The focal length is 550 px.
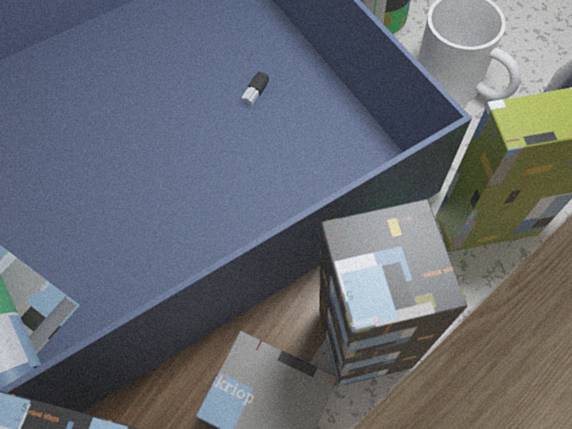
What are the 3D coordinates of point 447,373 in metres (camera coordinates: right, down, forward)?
(0.364, 0.358, 1.216)

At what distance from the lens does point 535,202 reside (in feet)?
1.393

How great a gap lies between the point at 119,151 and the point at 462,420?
97.1 cm

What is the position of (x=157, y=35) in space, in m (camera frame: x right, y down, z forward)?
(-0.145, -0.203, 0.623)

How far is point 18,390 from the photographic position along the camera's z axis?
35.0cm

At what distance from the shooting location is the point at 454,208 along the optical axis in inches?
18.01

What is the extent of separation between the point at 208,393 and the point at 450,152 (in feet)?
0.904

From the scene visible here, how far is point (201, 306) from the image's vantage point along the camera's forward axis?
41.1 centimetres

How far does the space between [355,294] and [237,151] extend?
0.961ft

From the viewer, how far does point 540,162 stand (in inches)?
14.26

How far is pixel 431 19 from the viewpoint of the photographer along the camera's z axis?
0.506 metres

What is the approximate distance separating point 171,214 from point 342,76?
230 millimetres

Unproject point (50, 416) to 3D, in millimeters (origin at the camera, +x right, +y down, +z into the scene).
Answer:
(-125, 108, 295)

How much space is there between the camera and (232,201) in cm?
52.6

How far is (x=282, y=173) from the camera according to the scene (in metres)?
0.537

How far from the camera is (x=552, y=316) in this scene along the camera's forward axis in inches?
49.57

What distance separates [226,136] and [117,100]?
0.127 meters

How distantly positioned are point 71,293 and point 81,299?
0.012m
